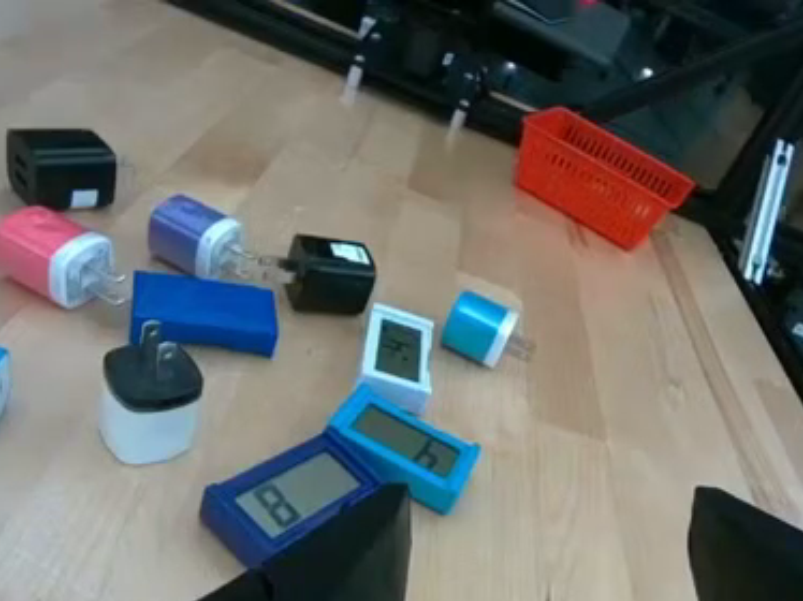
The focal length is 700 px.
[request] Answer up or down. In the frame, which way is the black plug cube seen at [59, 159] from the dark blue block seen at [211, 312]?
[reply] up
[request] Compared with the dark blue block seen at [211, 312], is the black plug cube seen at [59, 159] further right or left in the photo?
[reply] left
